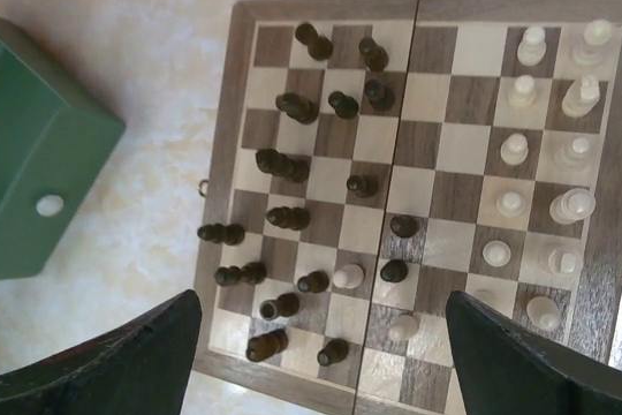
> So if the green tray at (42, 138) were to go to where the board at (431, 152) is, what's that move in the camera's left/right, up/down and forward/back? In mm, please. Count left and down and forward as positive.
[-292, 23, -60]
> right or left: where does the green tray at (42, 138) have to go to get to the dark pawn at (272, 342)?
right
